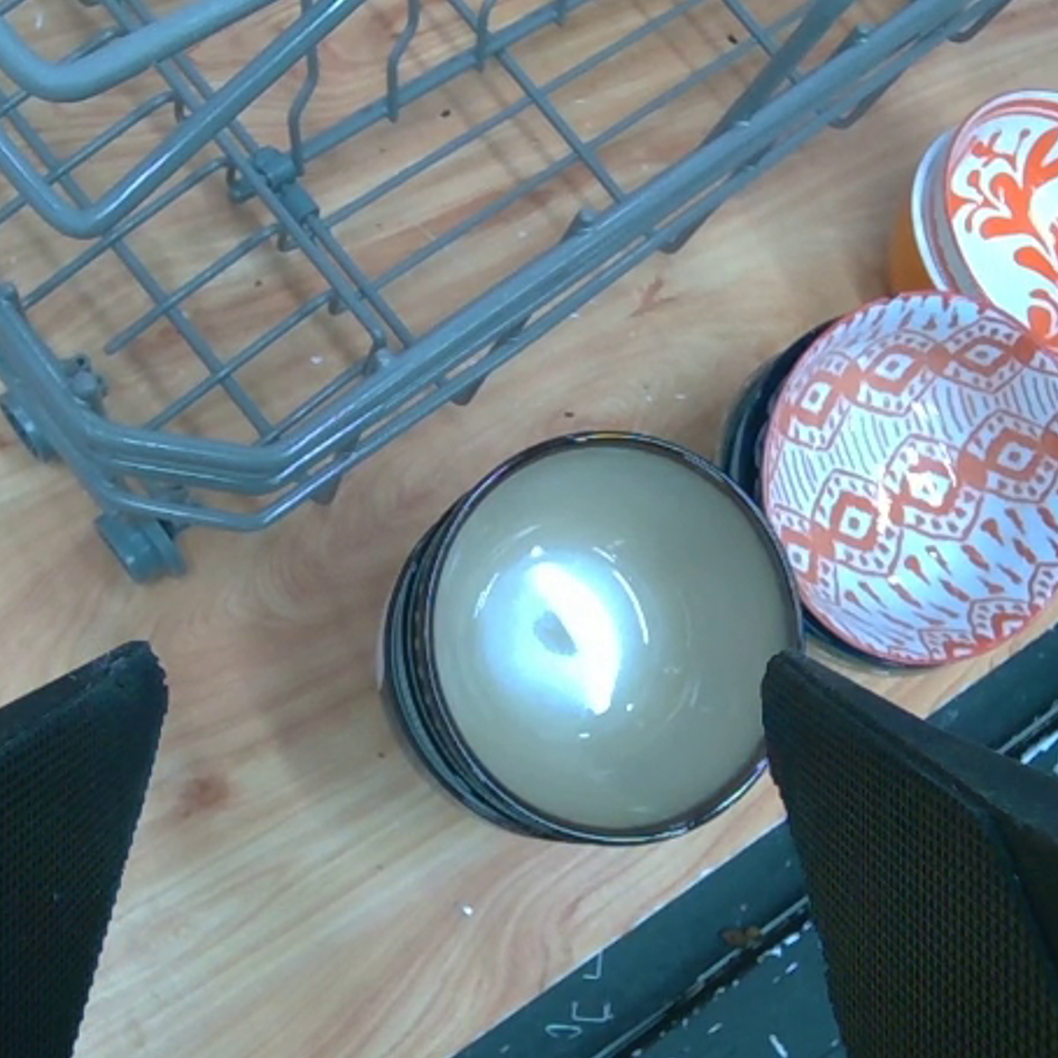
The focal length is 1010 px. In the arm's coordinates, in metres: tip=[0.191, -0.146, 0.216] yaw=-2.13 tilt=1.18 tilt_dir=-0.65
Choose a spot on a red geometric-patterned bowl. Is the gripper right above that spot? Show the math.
Red geometric-patterned bowl: at (928, 434)
Going straight down, the gripper lands at: (334, 766)
Gap right in the picture ≈ 0.201 m
Gap up in the picture ≈ 0.119 m
Picture right, in the arm's axes = (cos(yaw), sin(yaw)) = (cos(-2.13), sin(-2.13)) = (-0.531, -0.848)
Picture up, in the arm's axes = (-sin(yaw), cos(yaw)) = (0.848, -0.531)
Move = gap right × picture right + gap up × picture up = 0.201 × (-0.531, -0.848) + 0.119 × (0.848, -0.531) = (-0.006, -0.234) m
New position = tip + move = (0.191, -0.146) + (-0.006, -0.234) = (0.185, -0.380) m
Distance to move = √((-0.006)² + (-0.234)²) = 0.234 m
Lined up (within 0.02 m)? 0.234 ≥ 0.02, so no
